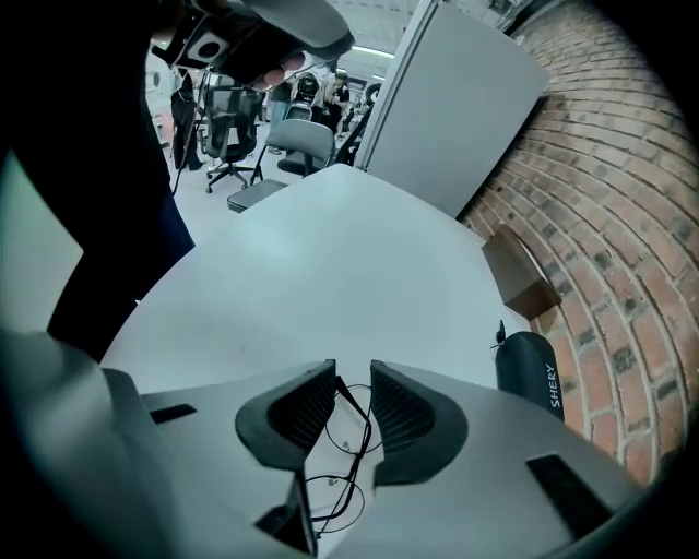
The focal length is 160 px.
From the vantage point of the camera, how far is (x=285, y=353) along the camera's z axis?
0.405ft

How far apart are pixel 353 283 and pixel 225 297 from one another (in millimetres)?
133

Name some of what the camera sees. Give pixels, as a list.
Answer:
- glasses (356, 450)

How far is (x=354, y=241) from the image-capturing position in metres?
0.233

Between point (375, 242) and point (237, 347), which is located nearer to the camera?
point (237, 347)

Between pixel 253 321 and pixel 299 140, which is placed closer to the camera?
pixel 253 321

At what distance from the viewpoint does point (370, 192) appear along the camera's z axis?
1.197 feet

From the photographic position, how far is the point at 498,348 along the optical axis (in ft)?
0.590

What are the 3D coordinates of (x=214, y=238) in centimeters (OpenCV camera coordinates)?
(-16.9, -5.2, 16.3)

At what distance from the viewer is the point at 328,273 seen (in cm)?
18.5

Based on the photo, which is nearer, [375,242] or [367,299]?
[367,299]

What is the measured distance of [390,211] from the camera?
0.333 m

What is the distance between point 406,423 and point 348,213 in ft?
0.938

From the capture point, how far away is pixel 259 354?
0.381 ft

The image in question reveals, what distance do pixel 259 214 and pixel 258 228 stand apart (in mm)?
33

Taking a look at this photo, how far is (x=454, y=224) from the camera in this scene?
43.5 cm

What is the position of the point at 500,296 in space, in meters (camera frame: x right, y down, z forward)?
(0.318, 0.033, 0.285)

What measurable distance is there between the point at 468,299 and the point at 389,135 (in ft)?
2.267
